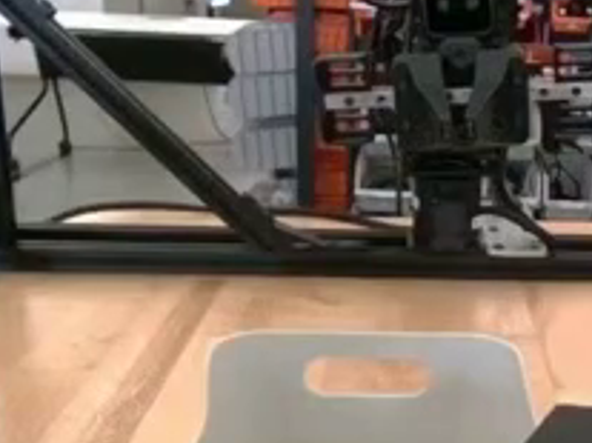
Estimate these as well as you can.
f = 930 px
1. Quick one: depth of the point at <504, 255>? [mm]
The point at <504, 255> appears at a camera distance of 751 mm.
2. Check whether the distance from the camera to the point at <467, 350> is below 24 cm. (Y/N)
N.
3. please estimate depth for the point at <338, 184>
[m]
The estimated depth of the point at <338, 184> from the camera is 2.647 m.
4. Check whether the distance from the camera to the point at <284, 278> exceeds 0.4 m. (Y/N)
Y.
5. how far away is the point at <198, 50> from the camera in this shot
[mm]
The point at <198, 50> is at a depth of 2949 mm.
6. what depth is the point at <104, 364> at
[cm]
The z-distance from the camera to the point at <104, 364> is 61.6 cm.
